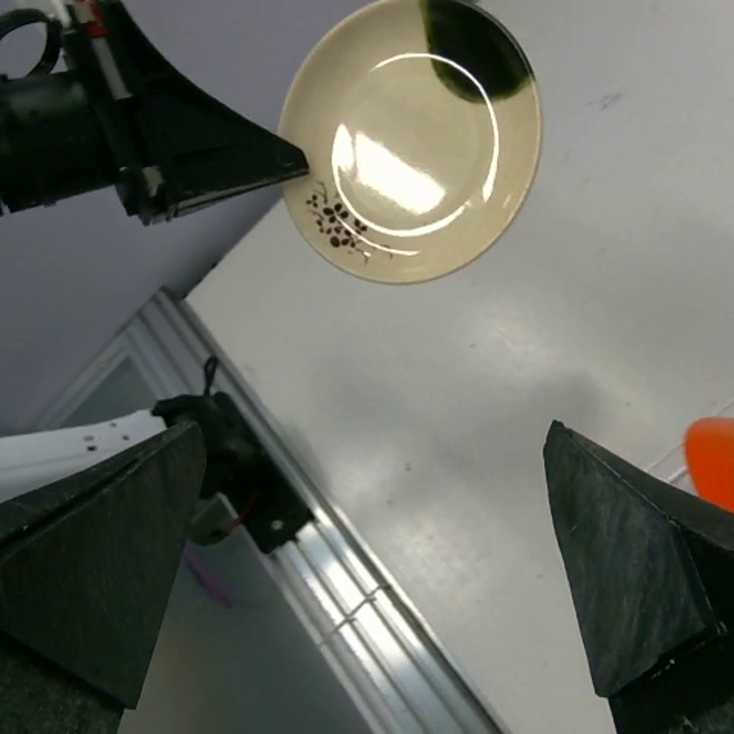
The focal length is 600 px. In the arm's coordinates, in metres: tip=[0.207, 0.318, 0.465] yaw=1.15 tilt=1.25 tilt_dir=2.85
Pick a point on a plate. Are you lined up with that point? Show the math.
Plate: pixel (413, 115)
Spot straight below the gripper: (573, 544)
Offset right in the image ~ -0.029 m
Offset up in the image ~ 0.210 m
Image right, in the arm's axes = (cos(yaw), sin(yaw)) = (cos(1.15), sin(1.15)) = (0.408, 0.913)
Image up, in the arm's axes = (-sin(yaw), cos(yaw)) = (-0.913, 0.408)
Move = offset right * image right + offset up * image up = -0.029 * (0.408, 0.913) + 0.210 * (-0.913, 0.408) = (-0.204, 0.059) m
Goal = tip + move = (0.207, 0.318) + (-0.204, 0.059) = (0.003, 0.377) m
Length of the move = sqrt((-0.204)**2 + 0.059**2) = 0.212 m
Lined up (within 0.02 m)? 0.212 >= 0.02, so no
